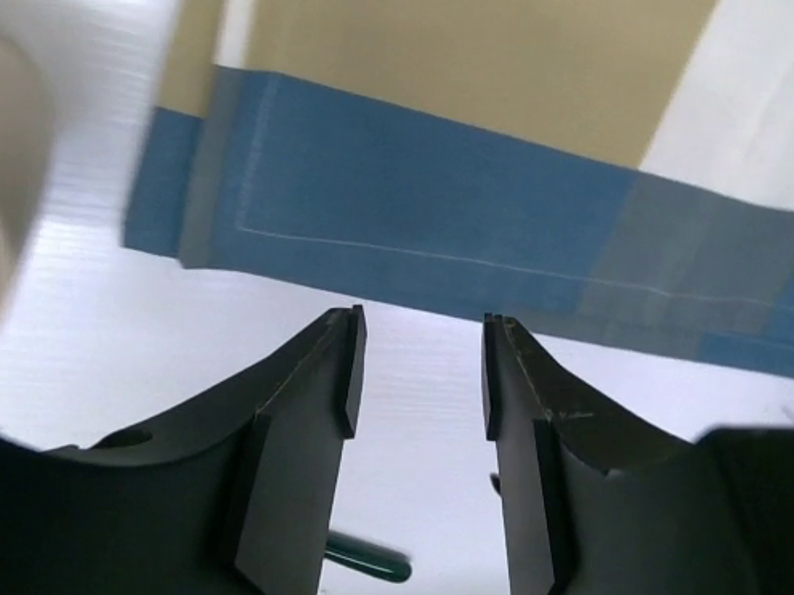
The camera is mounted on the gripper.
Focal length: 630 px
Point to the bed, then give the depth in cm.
Bed not found.

Looking at the gripper, is the dark green handle @ (364, 558) off to its left or its right?
Left.

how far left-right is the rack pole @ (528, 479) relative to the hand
No rack pole visible.

